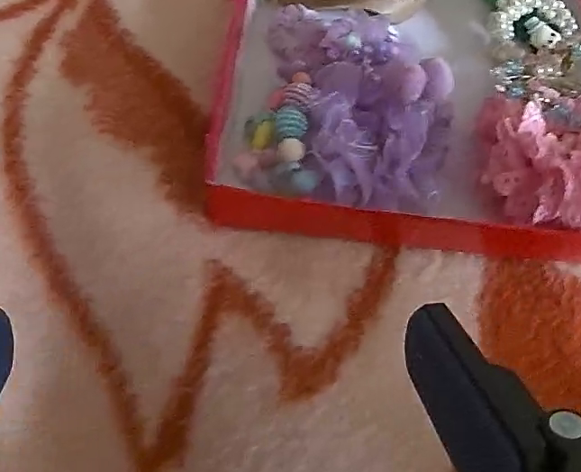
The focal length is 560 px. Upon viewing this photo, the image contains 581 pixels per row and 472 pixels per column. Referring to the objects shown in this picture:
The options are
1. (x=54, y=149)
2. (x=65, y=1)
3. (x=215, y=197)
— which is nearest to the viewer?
(x=215, y=197)

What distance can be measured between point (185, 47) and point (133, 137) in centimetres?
6.1

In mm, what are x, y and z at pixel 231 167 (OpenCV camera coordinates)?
(-23, -26, 214)

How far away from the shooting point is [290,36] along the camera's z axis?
9.66 inches

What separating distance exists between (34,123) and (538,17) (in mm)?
274

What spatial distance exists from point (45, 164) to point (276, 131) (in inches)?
4.02

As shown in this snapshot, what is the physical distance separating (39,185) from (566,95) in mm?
250

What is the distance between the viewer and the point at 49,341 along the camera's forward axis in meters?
0.200

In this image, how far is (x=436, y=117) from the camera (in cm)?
22.6

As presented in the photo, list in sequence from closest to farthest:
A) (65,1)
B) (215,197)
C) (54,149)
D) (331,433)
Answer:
1. (331,433)
2. (215,197)
3. (54,149)
4. (65,1)

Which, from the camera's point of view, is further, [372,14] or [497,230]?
[372,14]

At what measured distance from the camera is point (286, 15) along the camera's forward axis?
259 millimetres

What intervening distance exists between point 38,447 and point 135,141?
13.3cm

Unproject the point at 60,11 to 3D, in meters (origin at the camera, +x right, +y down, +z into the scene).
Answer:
(-0.125, -0.122, 0.268)

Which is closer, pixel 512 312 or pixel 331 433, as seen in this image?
pixel 331 433

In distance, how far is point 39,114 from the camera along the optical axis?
235mm

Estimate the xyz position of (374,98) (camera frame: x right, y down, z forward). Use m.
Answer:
(0.034, -0.053, 0.213)

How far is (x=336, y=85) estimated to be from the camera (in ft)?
0.712

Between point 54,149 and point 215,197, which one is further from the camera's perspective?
point 54,149

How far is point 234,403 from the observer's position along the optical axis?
0.574 ft

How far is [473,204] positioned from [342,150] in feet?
0.204

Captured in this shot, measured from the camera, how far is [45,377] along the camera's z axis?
19.5 cm

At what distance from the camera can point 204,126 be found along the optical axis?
0.772 feet
